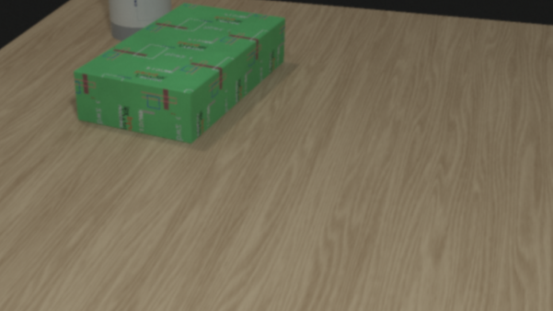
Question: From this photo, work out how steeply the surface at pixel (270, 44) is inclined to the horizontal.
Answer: 90°

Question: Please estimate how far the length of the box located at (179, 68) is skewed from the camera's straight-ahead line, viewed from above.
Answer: 22°

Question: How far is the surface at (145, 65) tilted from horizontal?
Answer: 0°

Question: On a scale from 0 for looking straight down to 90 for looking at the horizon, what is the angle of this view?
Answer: 63°

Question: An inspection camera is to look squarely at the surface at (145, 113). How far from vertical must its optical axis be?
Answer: 90°

